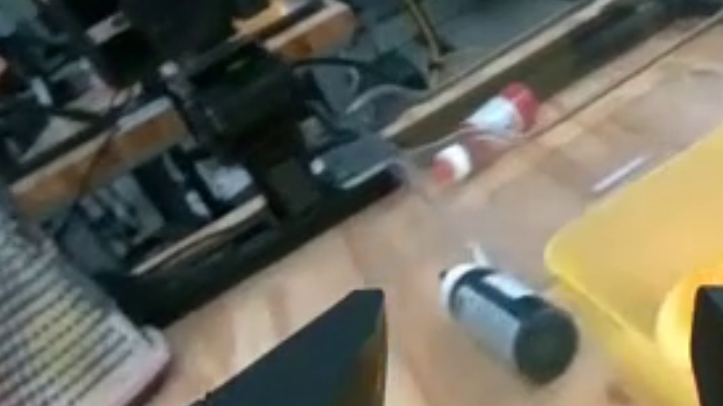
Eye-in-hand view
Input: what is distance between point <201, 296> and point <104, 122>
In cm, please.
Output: 119.1 cm
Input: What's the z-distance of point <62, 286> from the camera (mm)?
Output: 591 mm
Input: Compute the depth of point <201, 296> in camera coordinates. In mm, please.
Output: 707 mm
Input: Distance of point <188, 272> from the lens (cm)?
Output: 71.2 cm
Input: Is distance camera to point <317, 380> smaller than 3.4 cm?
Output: No
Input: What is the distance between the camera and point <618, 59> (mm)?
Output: 699 mm
